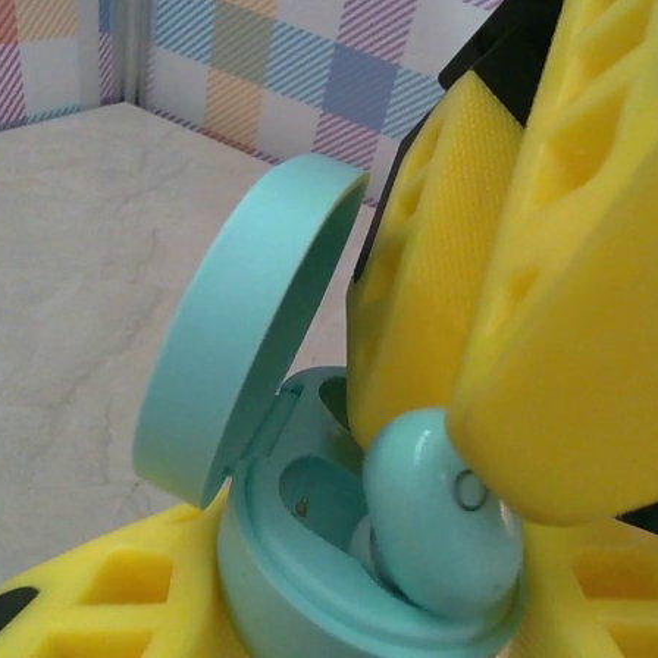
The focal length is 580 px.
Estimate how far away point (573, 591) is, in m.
0.06
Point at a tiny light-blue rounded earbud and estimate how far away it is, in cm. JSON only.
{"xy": [442, 526], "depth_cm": 5.7}
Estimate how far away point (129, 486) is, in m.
0.34
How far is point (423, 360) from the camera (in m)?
0.08
